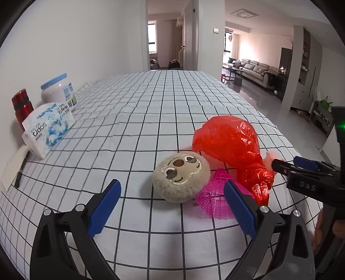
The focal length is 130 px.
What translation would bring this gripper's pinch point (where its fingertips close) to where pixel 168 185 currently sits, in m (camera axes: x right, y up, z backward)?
(-0.004, -0.011, -0.011)

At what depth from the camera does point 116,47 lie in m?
1.128

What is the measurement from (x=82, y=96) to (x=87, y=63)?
0.359 m

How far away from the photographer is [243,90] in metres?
2.974

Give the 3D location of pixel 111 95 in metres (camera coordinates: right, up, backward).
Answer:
(-0.251, 0.200, -0.476)

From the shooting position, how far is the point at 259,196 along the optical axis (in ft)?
0.411

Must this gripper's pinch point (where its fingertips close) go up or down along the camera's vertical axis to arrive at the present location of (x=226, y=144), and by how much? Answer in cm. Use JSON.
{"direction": "up", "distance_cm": 3.5}

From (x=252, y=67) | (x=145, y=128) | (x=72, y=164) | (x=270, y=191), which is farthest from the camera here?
(x=252, y=67)

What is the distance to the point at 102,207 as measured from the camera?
72mm

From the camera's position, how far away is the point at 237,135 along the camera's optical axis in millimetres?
161

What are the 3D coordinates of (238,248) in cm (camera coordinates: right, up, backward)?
(7.9, -12.4, -10.5)

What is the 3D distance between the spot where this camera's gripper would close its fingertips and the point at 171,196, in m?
0.027

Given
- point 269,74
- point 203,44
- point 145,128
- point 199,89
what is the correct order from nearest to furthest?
point 145,128 → point 199,89 → point 203,44 → point 269,74

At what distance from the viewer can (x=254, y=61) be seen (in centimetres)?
401.3

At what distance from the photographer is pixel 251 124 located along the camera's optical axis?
0.302 m

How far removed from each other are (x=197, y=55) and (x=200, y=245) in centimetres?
222.7

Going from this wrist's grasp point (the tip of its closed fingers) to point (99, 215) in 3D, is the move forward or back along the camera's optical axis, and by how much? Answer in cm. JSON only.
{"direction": "back", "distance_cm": 6.5}

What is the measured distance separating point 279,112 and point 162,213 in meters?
3.195

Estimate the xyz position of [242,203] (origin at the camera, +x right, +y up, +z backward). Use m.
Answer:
(0.047, -0.041, -0.075)

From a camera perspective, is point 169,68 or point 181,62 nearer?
point 181,62

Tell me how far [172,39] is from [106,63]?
16.234ft

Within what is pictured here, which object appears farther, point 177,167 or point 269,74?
point 269,74

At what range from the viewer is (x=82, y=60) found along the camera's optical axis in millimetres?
579

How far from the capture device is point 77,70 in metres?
0.557

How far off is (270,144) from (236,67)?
6103 millimetres

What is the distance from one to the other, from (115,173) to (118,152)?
4.8cm

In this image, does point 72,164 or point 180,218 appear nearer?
point 180,218
